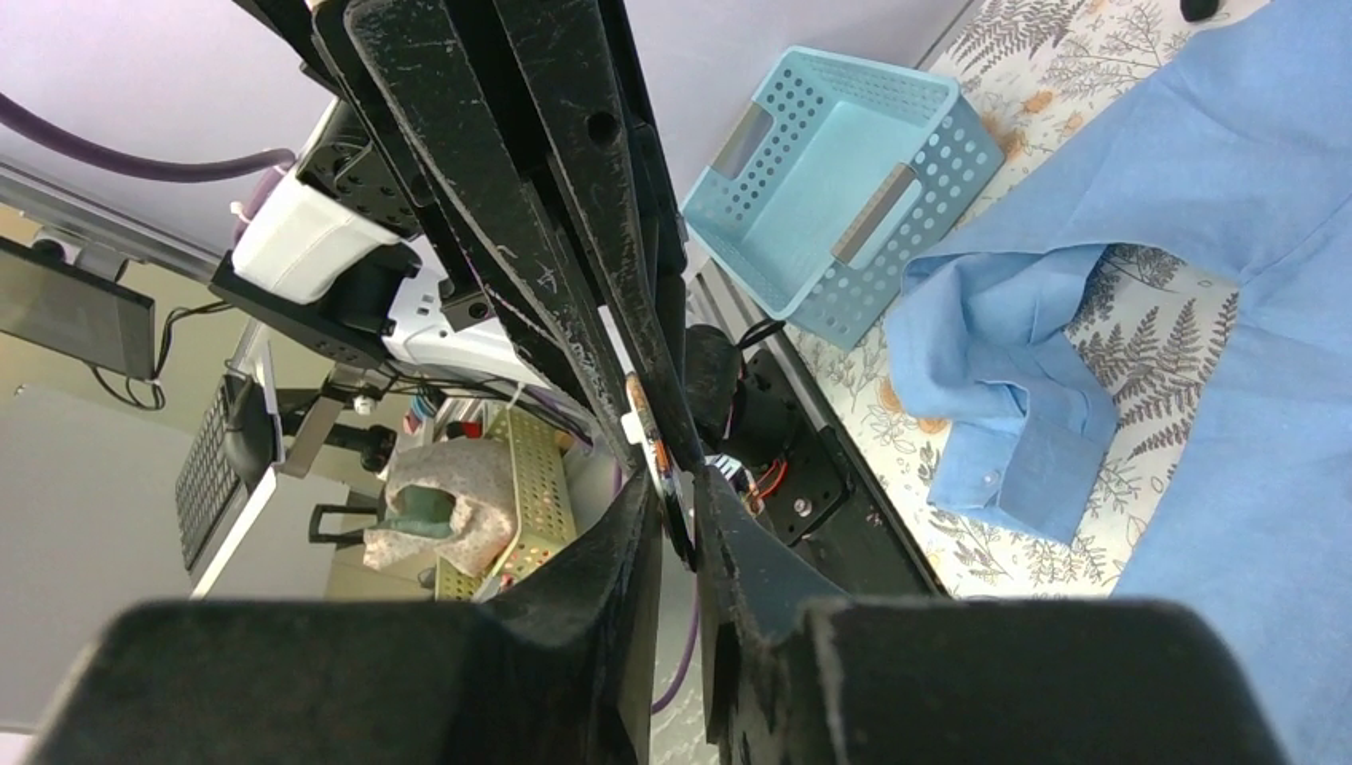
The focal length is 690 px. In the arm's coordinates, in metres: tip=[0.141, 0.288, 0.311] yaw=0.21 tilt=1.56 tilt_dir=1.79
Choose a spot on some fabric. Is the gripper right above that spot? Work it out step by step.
Fabric: at (1204, 174)
Going straight down, the gripper lands at: (1226, 707)
Offset right in the picture ≈ 0.110 m, ignoring height (the point only appears left of the landing spot because of the viewpoint)
Offset up in the picture ≈ 0.253 m
Picture right, in the arm's axes = (cos(yaw), sin(yaw)) = (cos(0.21), sin(0.21)) = (0.978, 0.208)
Picture up, in the arm's axes = (-sin(yaw), cos(yaw)) = (-0.208, 0.978)
Move = offset right * picture right + offset up * picture up = 0.110 * (0.978, 0.208) + 0.253 * (-0.208, 0.978) = (0.055, 0.270) m
Target = tip + move = (0.141, 0.288) + (0.055, 0.270) = (0.196, 0.558) m
Length of the move = sqrt(0.055^2 + 0.270^2) = 0.276 m
Lined up (within 0.02 m)? 0.276 >= 0.02, so no
